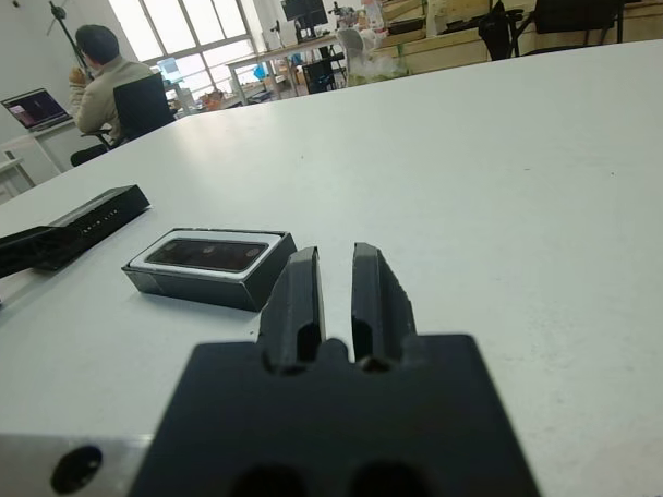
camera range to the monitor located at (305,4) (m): 3.4
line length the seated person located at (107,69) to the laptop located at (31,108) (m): 0.9
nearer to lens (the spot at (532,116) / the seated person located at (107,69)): spot at (532,116)
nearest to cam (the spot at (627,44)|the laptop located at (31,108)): spot at (627,44)
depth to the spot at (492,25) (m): 1.9
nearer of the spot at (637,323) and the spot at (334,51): spot at (637,323)
